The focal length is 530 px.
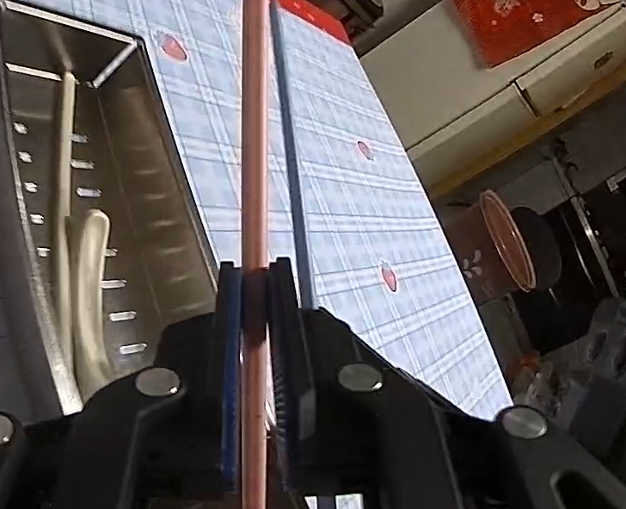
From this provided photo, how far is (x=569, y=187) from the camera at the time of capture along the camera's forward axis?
11.195 feet

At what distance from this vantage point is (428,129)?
1855 millimetres

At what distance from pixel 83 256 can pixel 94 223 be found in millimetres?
16

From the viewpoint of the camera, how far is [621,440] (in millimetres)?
161

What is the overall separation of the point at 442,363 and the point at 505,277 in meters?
0.688

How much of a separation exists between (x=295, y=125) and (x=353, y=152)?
98 millimetres

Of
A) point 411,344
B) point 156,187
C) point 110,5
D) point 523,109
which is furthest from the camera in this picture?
point 523,109

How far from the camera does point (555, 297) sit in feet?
11.456

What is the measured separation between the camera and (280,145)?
41.9cm

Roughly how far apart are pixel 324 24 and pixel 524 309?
3.389m

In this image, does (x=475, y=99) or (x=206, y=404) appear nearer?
(x=206, y=404)

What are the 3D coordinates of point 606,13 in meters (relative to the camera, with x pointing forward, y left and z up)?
(1.466, -1.029, 0.747)

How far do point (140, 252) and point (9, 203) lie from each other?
0.085m

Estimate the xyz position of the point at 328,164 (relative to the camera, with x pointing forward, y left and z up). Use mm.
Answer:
(476, -14, 81)

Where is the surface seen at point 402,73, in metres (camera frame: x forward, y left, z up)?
(1.906, -0.351, 0.669)

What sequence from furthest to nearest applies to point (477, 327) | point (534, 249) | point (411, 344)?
point (534, 249)
point (477, 327)
point (411, 344)

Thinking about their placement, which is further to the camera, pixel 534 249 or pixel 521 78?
pixel 521 78

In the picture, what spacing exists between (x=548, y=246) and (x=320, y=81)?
100.9 cm

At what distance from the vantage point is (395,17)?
2036mm

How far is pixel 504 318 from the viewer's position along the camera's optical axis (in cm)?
359.9

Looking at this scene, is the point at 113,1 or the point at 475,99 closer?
the point at 113,1

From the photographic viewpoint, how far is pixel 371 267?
1.498ft

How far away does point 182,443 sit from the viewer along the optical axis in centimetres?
7.5
